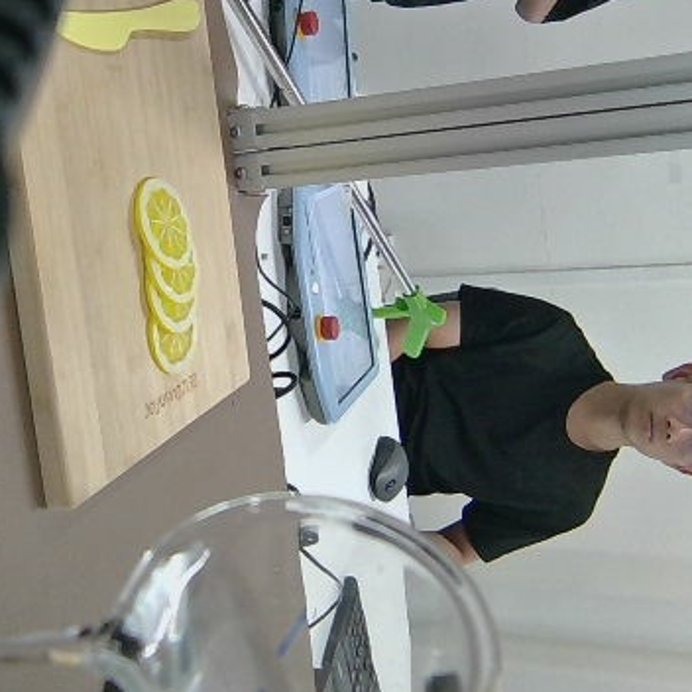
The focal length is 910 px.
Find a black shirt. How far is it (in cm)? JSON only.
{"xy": [482, 405], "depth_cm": 176.0}
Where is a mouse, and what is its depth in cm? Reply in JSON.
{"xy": [388, 474], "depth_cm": 131.7}
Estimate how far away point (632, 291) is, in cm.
241.9
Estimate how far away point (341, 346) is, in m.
1.138
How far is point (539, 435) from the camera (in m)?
1.734
